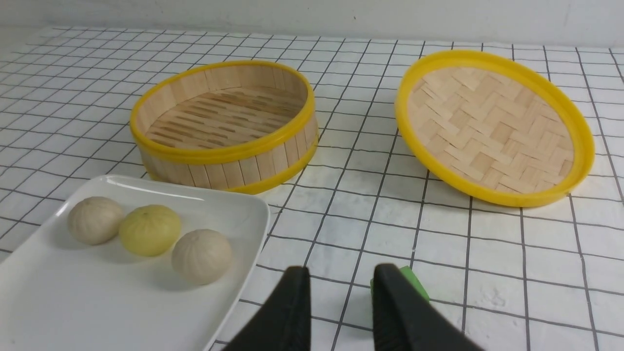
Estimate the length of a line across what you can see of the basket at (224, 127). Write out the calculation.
Actual span: about 21.3 cm
Opposite edges: (131, 132), (317, 124)
Apparent span = sqrt((317 - 131)^2 + (132 - 124)^2) = 186 px
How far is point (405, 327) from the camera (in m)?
0.084
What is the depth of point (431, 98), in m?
0.524
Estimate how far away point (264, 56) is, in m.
0.805
